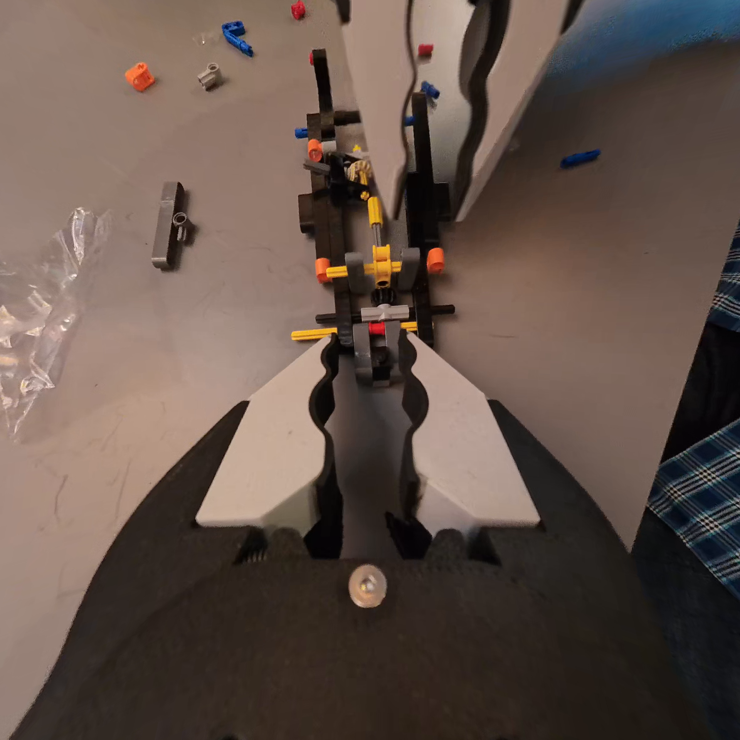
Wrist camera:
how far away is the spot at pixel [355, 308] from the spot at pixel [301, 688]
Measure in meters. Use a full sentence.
Between the spot at pixel [301, 688] and the spot at pixel [355, 308], the distance is 0.14 m.
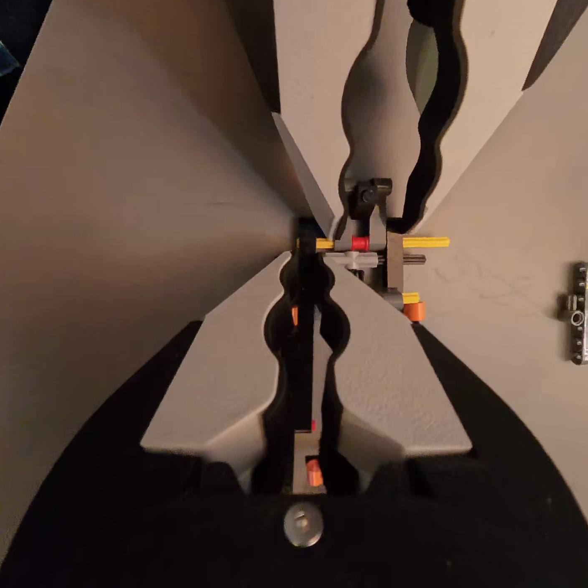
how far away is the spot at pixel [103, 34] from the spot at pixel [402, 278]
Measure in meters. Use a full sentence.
Between the spot at pixel [402, 278] and the spot at pixel [103, 34], the distance is 0.16 m.
